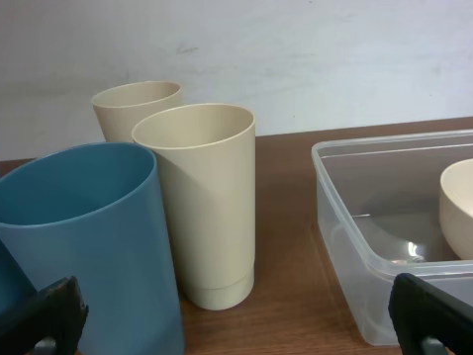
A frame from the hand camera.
Q1. depth check: moving the blue cup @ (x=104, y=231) to the container @ (x=379, y=172), does it go closer to the camera or farther from it?
A1. Farther

Q2. Pick the container @ (x=379, y=172) as your reference: is the blue cup to the left or to the right in the frame?
A2. Left

Q3. Considering only the image's vertical axis, to reach the container @ (x=379, y=172), which way does the blue cup need to move?
A3. Up

